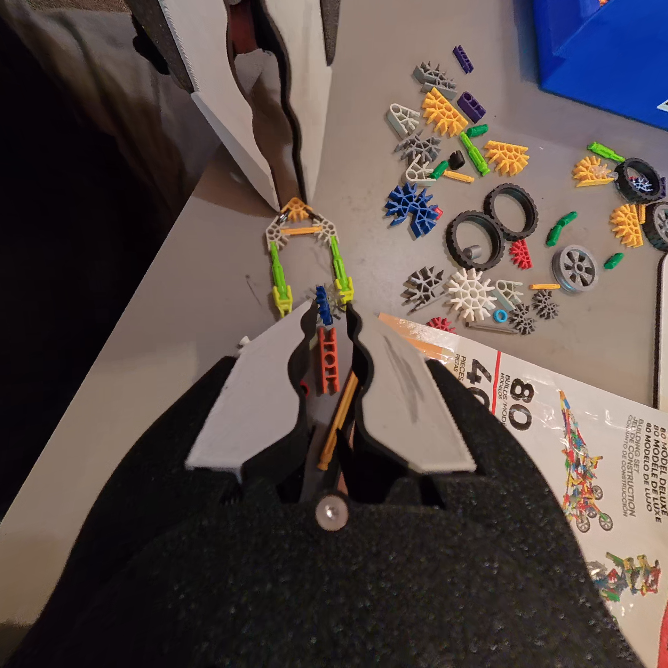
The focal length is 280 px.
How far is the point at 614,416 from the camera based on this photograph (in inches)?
7.88

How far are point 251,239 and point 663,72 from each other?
356 mm

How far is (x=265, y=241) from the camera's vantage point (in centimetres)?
17.1

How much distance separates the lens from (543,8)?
238 mm

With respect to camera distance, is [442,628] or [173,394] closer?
[442,628]

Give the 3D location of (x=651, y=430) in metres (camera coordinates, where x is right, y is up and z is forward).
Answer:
(0.234, -0.071, 0.206)

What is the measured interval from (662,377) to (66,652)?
35.1cm

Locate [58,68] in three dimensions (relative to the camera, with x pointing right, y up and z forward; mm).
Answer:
(-230, 222, 234)

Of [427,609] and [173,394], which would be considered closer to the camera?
[427,609]

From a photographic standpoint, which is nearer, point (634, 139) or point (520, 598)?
point (520, 598)

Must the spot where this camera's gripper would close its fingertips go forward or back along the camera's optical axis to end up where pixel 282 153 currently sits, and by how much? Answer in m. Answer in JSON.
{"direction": "forward", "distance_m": 0.030}

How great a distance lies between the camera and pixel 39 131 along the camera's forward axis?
15.2 centimetres

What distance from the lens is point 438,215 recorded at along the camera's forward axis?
20.0 centimetres

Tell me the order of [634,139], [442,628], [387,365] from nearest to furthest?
[442,628], [387,365], [634,139]

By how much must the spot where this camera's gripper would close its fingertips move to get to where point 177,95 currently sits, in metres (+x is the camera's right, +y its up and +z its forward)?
(-0.155, 0.221, 0.124)

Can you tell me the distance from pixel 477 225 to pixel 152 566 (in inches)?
9.66

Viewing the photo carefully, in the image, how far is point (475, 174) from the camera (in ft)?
0.713

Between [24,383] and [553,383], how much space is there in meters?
0.306

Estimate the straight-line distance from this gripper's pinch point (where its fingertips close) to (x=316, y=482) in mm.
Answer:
98

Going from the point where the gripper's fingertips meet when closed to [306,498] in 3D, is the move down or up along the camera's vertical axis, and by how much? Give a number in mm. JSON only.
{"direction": "down", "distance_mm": 105}

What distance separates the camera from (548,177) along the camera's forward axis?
0.770ft

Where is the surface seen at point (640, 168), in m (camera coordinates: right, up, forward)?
(0.283, 0.153, 0.259)

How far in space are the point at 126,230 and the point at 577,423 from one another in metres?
0.331

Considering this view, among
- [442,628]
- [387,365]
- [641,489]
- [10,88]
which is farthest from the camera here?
[641,489]

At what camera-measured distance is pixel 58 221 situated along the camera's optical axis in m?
0.150

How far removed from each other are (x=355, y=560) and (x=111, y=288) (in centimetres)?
19.6

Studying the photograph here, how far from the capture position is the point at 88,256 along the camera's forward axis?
162 millimetres
